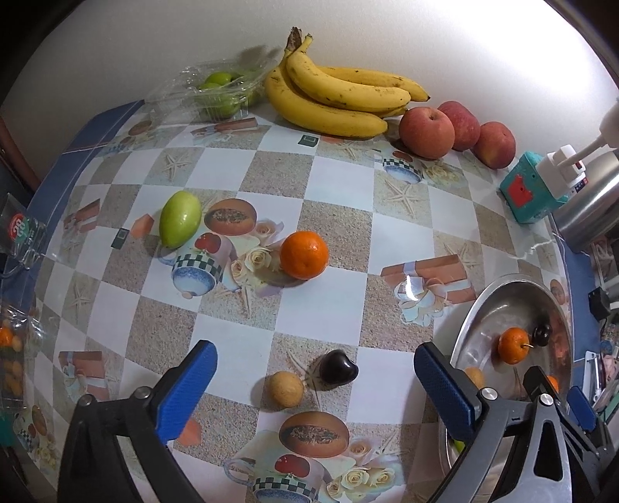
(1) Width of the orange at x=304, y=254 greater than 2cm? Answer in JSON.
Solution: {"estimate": true}
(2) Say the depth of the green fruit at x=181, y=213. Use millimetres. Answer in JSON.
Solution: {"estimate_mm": 174}
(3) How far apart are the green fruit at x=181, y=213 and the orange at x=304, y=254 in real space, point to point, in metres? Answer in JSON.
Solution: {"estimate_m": 0.11}
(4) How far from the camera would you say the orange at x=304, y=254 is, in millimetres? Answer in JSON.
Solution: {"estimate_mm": 167}
